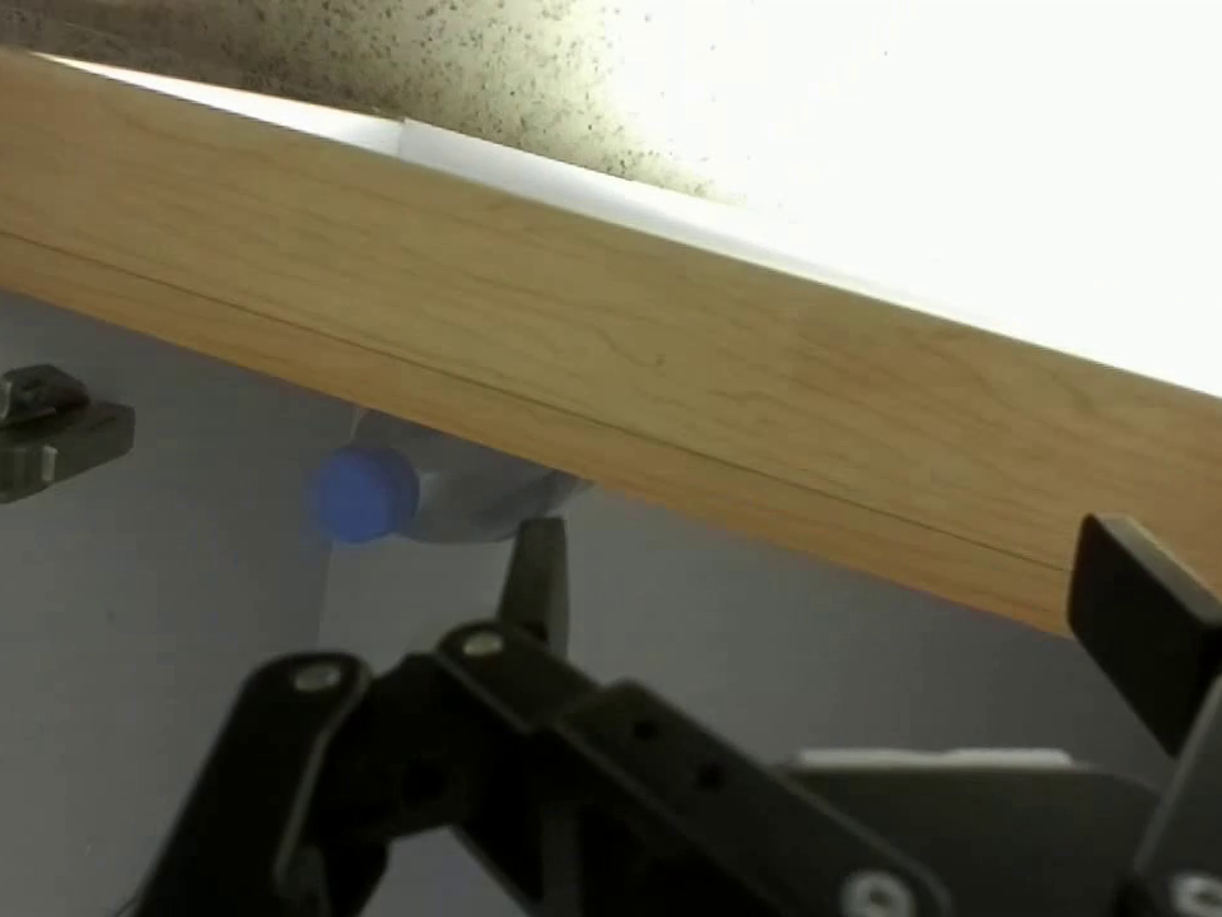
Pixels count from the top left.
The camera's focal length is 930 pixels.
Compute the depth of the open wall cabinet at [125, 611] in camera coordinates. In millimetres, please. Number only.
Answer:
421
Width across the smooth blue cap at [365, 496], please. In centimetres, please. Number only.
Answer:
3.3
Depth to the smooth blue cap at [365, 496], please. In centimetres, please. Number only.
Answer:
29.5
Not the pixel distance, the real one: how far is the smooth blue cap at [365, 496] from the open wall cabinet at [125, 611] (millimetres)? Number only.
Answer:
202
